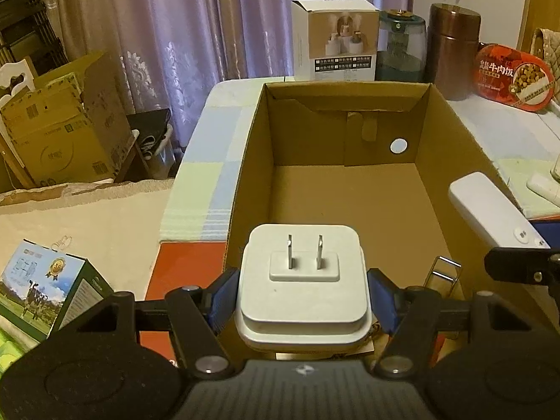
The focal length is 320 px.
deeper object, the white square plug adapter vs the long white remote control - The long white remote control.
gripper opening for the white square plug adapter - 2.1 inches.
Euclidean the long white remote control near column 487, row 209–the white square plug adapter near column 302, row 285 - 4.6 inches.
